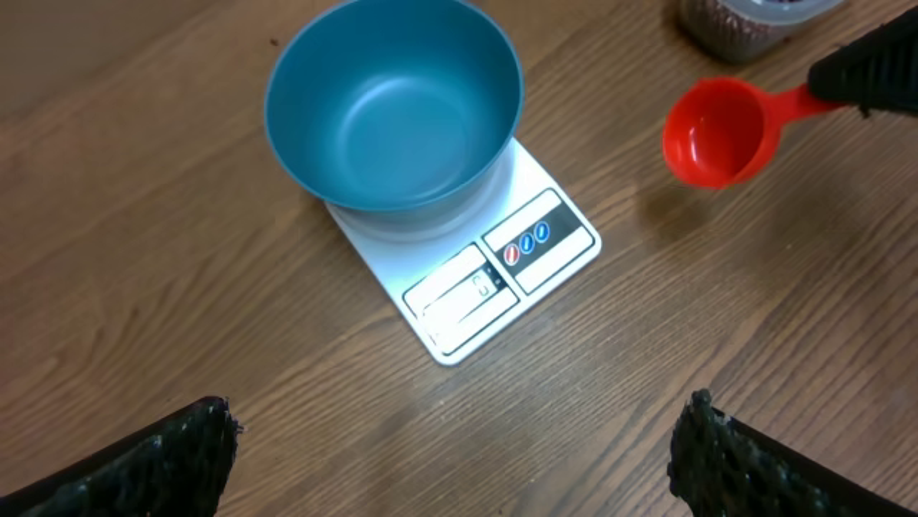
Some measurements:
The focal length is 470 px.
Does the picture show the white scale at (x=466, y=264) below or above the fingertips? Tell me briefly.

The white scale at (x=466, y=264) appears above the fingertips in the picture.

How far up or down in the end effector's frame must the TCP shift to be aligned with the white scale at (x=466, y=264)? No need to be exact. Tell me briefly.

Go 0.08 meters down.

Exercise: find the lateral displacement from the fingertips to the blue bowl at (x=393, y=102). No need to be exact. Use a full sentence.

Centering the tool tip on the blue bowl calls for a sideways translation of 0.05 meters to the left.

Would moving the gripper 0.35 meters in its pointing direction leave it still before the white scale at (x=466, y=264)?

nope

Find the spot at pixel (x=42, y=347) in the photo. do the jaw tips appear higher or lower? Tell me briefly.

In the photo, the jaw tips appear lower than the spot at pixel (x=42, y=347).

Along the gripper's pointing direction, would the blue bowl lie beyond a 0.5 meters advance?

nope

